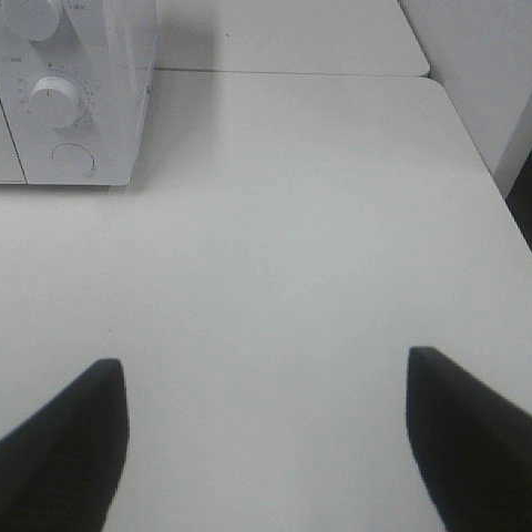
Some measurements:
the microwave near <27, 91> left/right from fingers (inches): left 7
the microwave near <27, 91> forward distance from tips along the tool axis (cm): 35
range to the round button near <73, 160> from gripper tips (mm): 417
